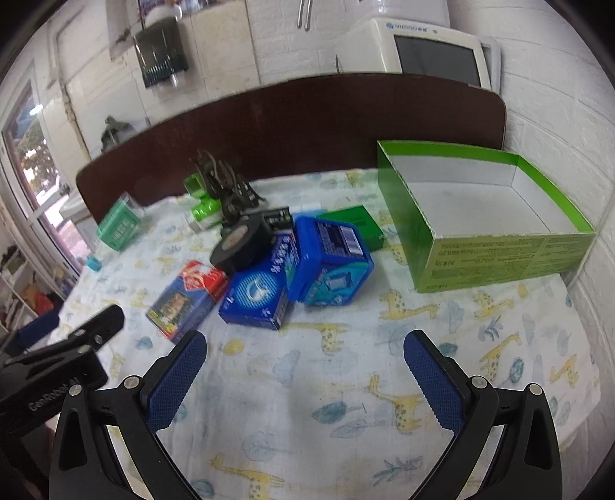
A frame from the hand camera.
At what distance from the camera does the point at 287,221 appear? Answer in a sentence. The z-distance from the camera to the point at 287,221 is 11.0 inches.
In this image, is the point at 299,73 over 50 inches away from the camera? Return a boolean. false
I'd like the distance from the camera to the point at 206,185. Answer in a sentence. Along the camera's viewing axis, the point at 206,185 is 10.2 inches out.
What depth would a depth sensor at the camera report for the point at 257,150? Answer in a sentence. The distance between the lens and the point at 257,150 is 12.3 inches.
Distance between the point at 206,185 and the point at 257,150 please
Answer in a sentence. As the crow flies, the point at 206,185 to the point at 257,150 is 3.9 inches.
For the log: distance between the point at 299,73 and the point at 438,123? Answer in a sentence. A string stretched from the point at 299,73 to the point at 438,123 would measure 23.1 inches.
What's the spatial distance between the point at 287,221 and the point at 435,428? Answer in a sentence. The point at 287,221 and the point at 435,428 sit about 10.2 inches from each other.
